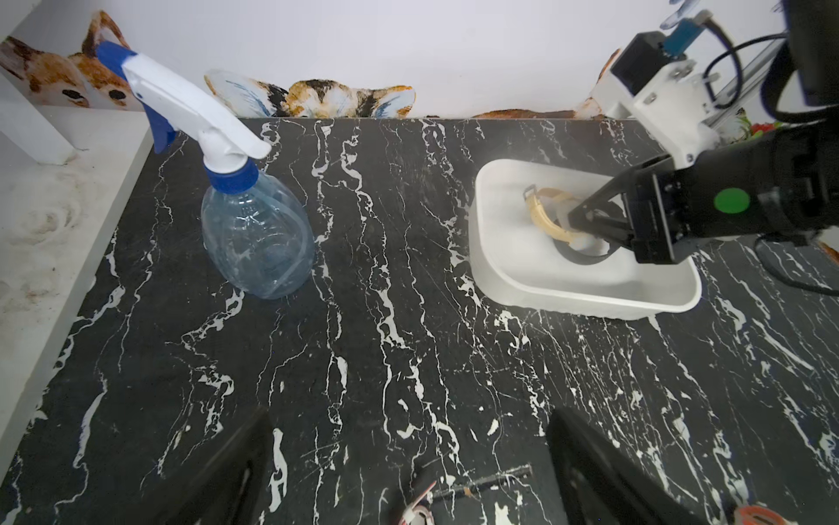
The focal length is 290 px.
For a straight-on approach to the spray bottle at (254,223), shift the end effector 11.6 centimetres to the left and 0.9 centimetres up.
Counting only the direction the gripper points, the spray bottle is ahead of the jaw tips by 14.3 centimetres.
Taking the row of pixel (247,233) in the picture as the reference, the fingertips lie below it.
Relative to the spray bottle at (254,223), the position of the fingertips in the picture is lower.
